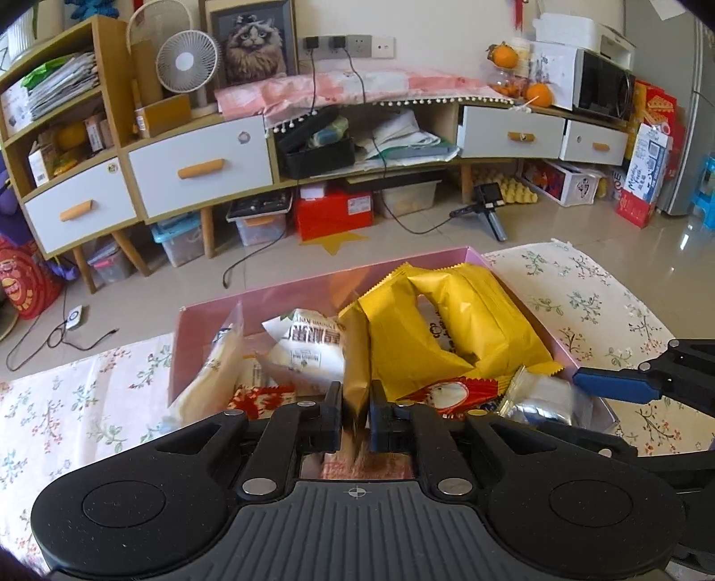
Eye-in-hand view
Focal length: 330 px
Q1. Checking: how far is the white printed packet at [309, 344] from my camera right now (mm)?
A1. around 203 millimetres

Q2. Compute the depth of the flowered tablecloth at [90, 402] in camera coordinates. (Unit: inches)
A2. around 8.4 inches

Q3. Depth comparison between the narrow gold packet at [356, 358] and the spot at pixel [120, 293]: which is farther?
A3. the spot at pixel [120, 293]

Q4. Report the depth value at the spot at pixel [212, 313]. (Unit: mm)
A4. around 240 millimetres

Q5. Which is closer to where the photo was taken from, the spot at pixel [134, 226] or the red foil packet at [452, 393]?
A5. the red foil packet at [452, 393]

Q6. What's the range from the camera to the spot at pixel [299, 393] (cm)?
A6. around 18.5 centimetres

